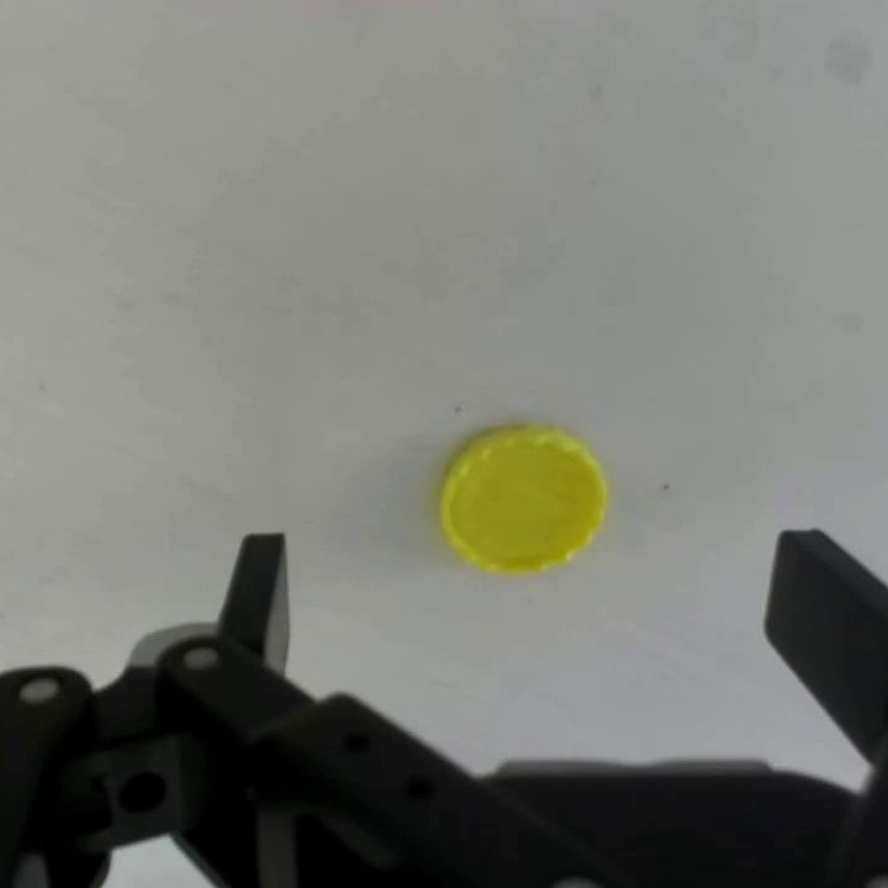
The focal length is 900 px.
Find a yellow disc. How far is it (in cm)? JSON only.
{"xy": [527, 485], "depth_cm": 17.1}
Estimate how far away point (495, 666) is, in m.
0.199
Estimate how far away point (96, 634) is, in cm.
18.8
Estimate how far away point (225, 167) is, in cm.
14.0
